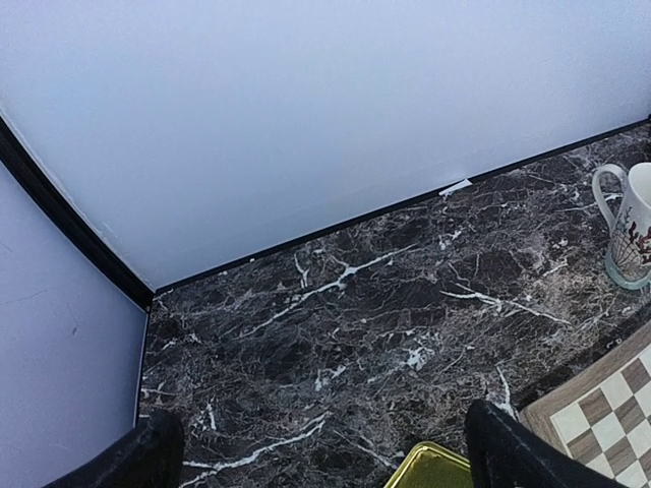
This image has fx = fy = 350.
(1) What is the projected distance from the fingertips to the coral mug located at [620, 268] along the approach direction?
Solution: Approx. 21.3 cm.
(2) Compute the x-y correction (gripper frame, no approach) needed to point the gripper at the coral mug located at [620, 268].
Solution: Move the gripper 36.6 cm right and 6.6 cm down.
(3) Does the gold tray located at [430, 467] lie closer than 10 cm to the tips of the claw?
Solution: nope
